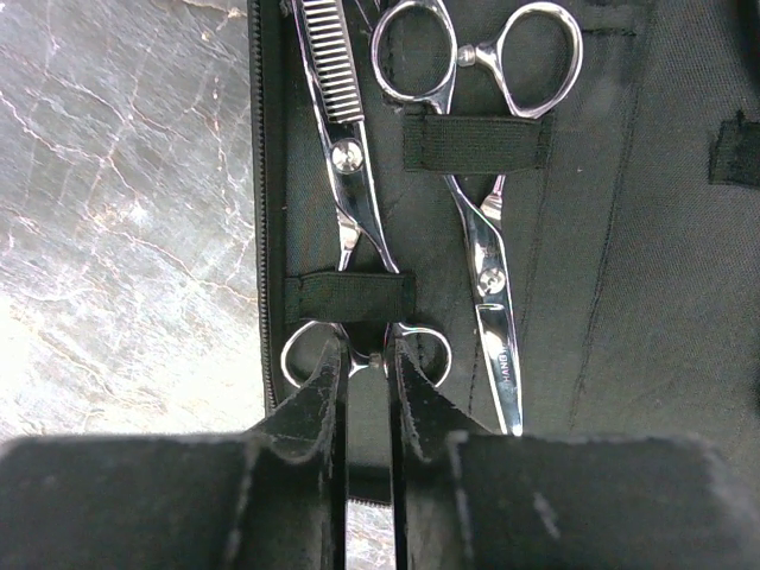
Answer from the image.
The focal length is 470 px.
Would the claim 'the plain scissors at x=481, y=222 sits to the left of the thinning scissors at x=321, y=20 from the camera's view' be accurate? No
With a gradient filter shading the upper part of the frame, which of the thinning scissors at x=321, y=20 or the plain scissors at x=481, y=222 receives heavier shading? The thinning scissors
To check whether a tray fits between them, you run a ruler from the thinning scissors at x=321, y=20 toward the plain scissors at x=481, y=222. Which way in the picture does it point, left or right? Right
